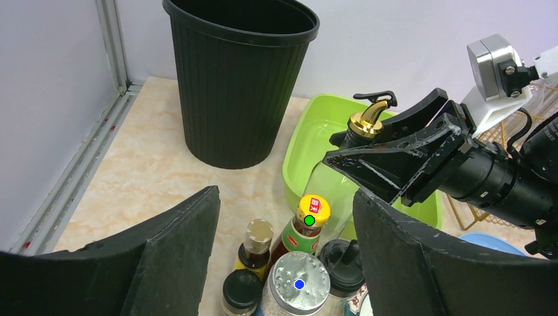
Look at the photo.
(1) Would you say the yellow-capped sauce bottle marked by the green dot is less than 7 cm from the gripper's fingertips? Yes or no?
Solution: no
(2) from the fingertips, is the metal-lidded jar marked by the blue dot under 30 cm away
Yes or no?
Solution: yes
